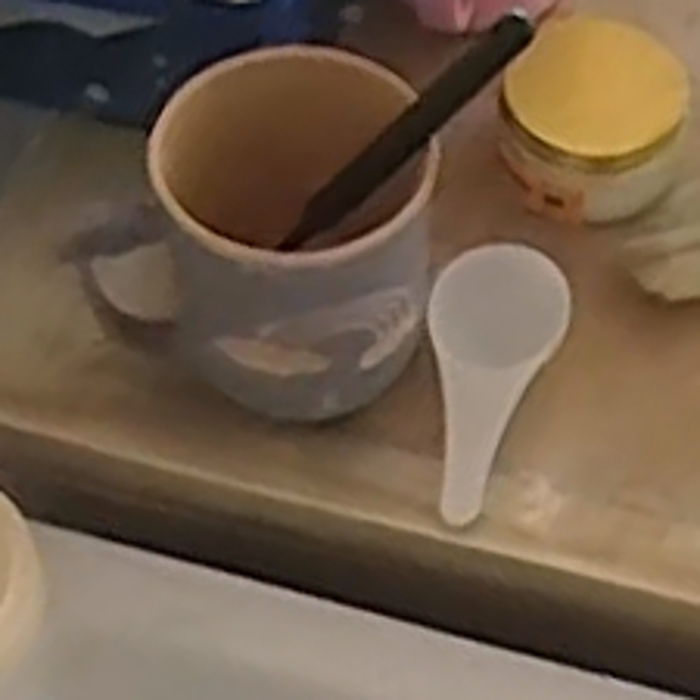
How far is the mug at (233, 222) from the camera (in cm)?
58.4
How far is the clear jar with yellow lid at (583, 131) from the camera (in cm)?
65.5
